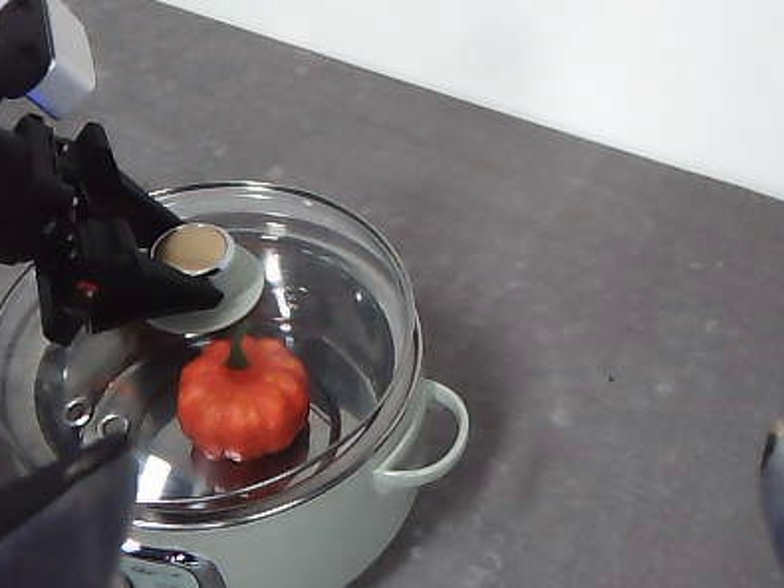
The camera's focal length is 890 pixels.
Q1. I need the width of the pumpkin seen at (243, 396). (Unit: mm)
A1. 80 millimeters

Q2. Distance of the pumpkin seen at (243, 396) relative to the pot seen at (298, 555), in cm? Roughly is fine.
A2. 11 centimeters

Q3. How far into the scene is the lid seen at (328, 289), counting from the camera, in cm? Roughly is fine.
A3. 59 centimeters

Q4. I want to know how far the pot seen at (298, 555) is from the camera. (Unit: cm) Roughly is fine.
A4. 48 centimeters

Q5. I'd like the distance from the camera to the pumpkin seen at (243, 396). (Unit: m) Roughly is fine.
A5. 0.54 meters

